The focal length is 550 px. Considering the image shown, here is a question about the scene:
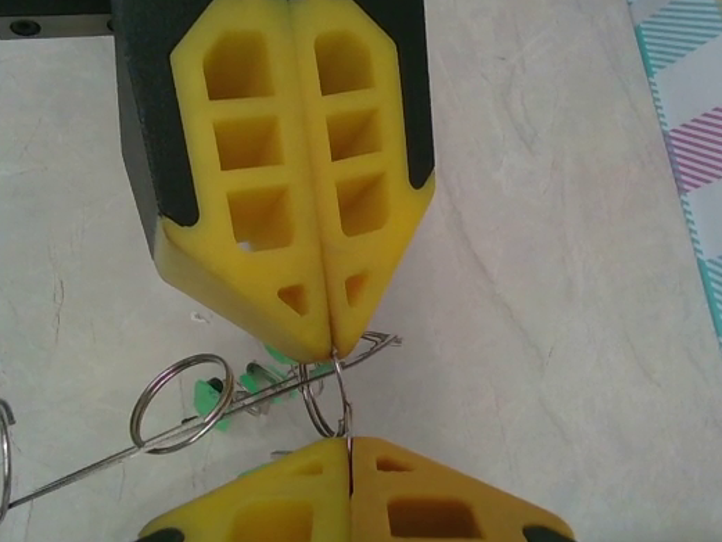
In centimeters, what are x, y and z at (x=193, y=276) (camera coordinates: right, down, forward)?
(-2.9, 0.1, 9.3)

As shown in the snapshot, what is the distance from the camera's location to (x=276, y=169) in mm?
90

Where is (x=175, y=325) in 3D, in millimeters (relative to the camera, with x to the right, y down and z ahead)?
(-102, 30, 295)

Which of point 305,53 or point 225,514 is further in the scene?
point 305,53

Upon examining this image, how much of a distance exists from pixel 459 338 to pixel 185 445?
207mm

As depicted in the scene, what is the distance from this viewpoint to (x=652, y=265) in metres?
0.558

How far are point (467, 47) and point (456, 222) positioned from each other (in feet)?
0.629

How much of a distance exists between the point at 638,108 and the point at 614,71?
2.06 inches

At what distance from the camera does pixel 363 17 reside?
95 mm

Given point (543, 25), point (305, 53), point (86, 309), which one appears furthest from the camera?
point (543, 25)

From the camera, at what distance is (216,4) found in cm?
8.4

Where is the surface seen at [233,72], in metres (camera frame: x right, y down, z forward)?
(-0.022, -0.034, 0.091)

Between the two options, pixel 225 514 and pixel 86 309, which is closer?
pixel 225 514

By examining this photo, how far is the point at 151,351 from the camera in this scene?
285mm

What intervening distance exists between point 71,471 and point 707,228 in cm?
68.1

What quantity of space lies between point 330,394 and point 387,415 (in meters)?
0.042

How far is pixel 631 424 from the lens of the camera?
0.465m

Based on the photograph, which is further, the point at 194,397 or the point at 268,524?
the point at 194,397

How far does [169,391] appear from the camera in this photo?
0.929ft

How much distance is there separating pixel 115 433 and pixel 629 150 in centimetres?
58.4

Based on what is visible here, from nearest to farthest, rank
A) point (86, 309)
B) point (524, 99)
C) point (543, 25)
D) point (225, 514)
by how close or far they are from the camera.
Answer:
point (225, 514) < point (86, 309) < point (524, 99) < point (543, 25)

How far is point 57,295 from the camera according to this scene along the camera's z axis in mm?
269

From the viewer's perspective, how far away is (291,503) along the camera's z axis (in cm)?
7.1
